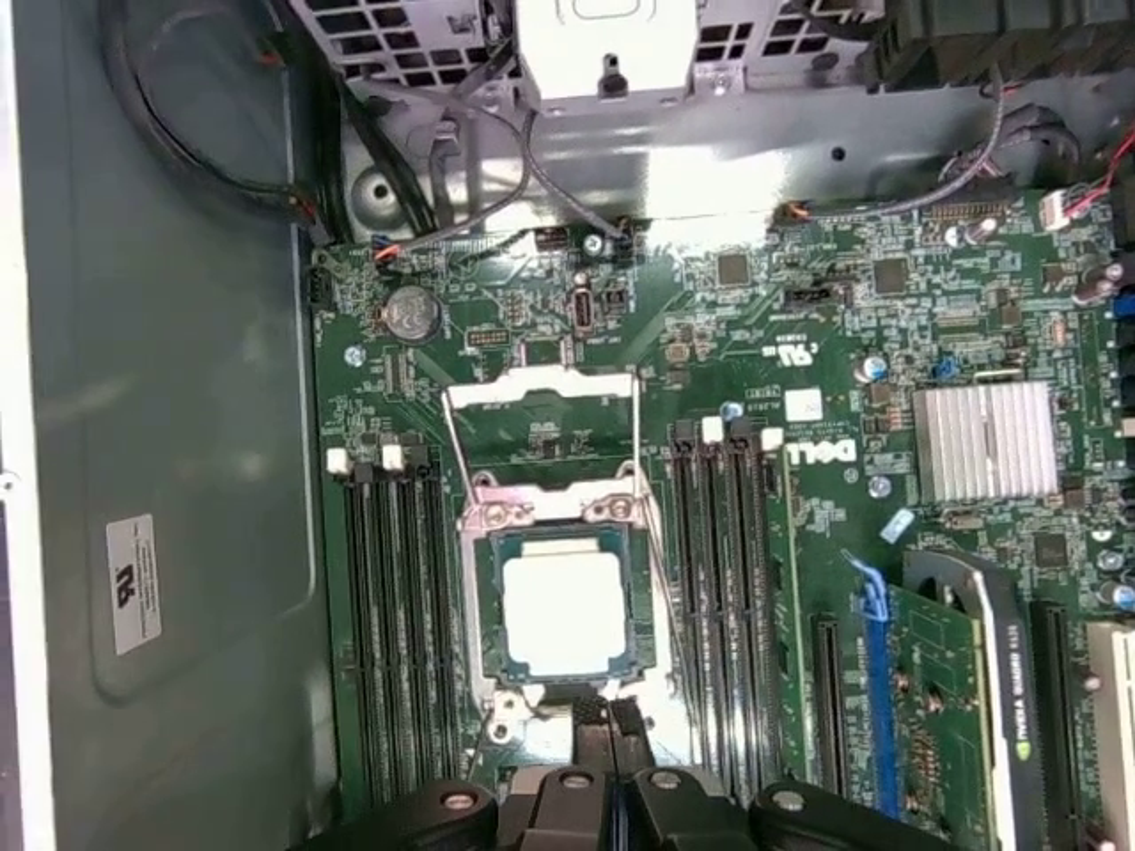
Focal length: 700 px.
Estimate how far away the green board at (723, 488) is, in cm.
26.2
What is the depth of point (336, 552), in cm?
26.7
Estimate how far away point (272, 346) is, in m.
0.243
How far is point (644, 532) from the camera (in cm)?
26.1
